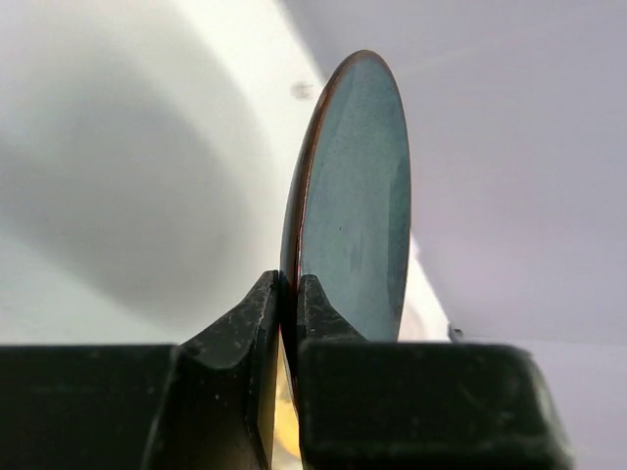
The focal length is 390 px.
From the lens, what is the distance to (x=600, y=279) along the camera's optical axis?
0.751 m

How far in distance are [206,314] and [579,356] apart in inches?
38.65

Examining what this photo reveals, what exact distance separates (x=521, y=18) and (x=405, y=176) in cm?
32.1

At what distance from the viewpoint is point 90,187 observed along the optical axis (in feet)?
0.811

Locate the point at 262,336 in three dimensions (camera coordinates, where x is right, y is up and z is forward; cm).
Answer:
(-1.0, -2.2, 8.5)

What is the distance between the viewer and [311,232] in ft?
0.557

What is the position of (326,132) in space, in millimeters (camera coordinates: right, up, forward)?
(9, 44, 159)

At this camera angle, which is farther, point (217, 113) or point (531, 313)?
point (531, 313)

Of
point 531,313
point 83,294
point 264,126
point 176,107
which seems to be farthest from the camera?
point 531,313

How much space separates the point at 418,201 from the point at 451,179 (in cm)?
7.9

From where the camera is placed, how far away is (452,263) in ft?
2.750

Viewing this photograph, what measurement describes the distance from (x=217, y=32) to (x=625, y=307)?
93.7 centimetres

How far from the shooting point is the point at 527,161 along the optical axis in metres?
0.580

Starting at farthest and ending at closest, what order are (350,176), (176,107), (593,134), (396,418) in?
(593,134)
(176,107)
(350,176)
(396,418)

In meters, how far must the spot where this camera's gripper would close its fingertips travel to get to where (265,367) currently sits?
0.067

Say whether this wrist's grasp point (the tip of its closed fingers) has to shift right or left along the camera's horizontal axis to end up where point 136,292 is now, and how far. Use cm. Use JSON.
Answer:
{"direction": "left", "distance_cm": 11.3}

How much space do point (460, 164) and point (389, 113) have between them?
460mm

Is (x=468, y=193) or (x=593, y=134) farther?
(x=468, y=193)

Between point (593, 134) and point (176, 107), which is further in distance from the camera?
point (593, 134)

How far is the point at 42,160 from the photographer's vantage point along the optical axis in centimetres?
22.5

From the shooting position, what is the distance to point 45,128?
22.8 cm

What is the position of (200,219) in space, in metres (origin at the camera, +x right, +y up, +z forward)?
(-0.089, 0.016, 0.323)

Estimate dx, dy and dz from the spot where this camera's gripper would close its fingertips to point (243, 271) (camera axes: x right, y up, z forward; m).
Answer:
(-0.053, -0.014, 0.211)

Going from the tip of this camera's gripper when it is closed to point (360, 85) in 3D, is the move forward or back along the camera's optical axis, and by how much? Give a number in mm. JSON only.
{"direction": "forward", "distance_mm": 24}

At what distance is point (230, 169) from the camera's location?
359mm

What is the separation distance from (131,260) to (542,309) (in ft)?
3.047

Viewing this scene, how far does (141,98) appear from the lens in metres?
0.285
